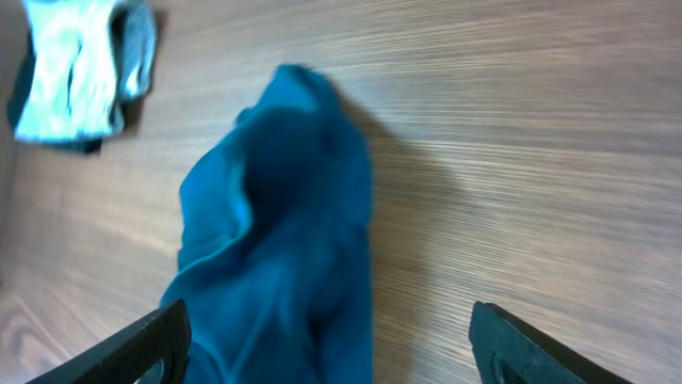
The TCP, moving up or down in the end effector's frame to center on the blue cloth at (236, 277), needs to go 67 millimetres down.
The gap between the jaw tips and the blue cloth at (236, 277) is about 137 millimetres.
